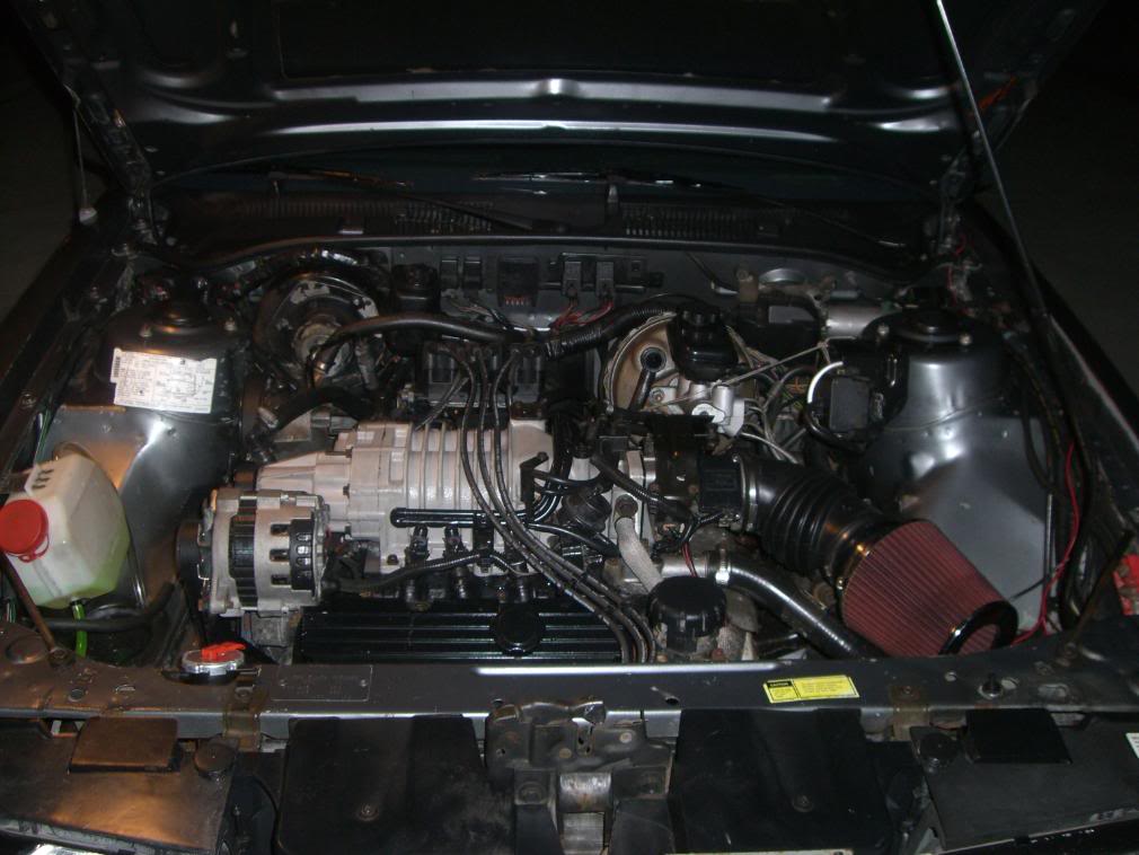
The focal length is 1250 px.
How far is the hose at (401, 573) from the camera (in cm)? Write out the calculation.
Edge pixels: (338, 588), (480, 560)
Physical span ≈ 16.6 cm
Span in pixels = √((480 − 338)² + (588 − 560)²) = 145 px
Distance = focal length × physical span ÷ span in pixels = 1250 × 16.6 ÷ 145 = 143.1 cm
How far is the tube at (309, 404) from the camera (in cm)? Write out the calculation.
Edge pixels: (264, 421), (372, 407)
Physical span ≈ 14.2 cm
Span in pixels = √((372 − 264)² + (421 − 407)²) = 109 px
Distance = focal length × physical span ÷ span in pixels = 1250 × 14.2 ÷ 109 = 162.8 cm
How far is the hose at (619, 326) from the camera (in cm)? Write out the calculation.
Edge pixels: (542, 350), (687, 296)
Physical span ≈ 21.2 cm
Span in pixels = √((687 − 542)² + (350 − 296)²) = 155 px
Distance = focal length × physical span ÷ span in pixels = 1250 × 21.2 ÷ 155 = 171.0 cm
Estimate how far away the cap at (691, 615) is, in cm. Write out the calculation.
Edge pixels: (687, 575), (687, 655)
Physical span ≈ 8.8 cm
Span in pixels = 655 − 575 = 80 px
Distance = focal length × physical span ÷ span in pixels = 1250 × 8.8 ÷ 80 = 137.5 cm
